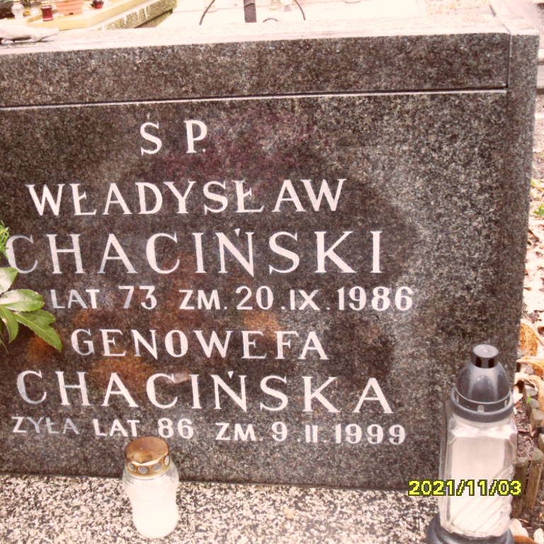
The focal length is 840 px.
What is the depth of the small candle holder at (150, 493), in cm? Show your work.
Opposite edges: (151, 436), (150, 539)
True size ≈ 13.2 cm
Apparent size = √((151 − 150)² + (539 − 436)²) = 103 px
Distance = focal length × true size / apparent size = 840 × 13.2 / 103 = 107.7 cm
